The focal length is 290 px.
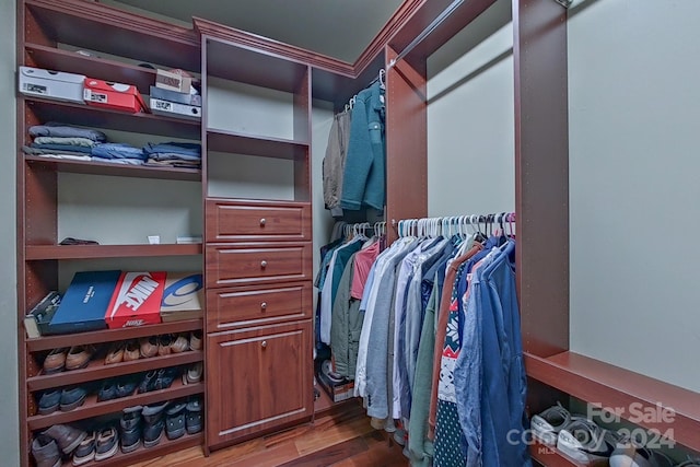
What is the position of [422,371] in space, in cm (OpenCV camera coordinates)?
(26, 49, 101)

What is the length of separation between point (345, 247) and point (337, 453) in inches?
42.6

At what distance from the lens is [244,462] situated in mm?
1433

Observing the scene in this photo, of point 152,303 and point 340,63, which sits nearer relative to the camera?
point 152,303

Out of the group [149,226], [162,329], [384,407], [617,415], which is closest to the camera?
[617,415]

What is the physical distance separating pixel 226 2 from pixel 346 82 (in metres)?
0.81

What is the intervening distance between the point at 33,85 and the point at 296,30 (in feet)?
4.60

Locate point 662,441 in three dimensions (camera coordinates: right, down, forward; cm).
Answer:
(83, 55, 76)

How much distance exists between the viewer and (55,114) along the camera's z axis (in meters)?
1.42

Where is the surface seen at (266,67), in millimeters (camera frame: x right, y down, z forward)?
(-504, -1002, 1728)

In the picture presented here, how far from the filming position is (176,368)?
1597 mm

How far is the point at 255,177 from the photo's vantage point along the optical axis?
1980 mm

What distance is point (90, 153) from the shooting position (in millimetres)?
1373

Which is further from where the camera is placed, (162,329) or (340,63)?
(340,63)

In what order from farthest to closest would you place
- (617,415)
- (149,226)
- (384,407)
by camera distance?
(149,226) → (384,407) → (617,415)

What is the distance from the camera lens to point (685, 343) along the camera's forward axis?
751mm

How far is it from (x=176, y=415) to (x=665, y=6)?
248 centimetres

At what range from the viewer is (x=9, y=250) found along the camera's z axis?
1.17m

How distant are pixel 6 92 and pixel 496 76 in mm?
2030

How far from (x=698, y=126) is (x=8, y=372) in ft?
7.98

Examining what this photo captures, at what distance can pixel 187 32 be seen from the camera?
1484 mm

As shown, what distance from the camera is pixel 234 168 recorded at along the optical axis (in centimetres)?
192

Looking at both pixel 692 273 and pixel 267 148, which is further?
pixel 267 148
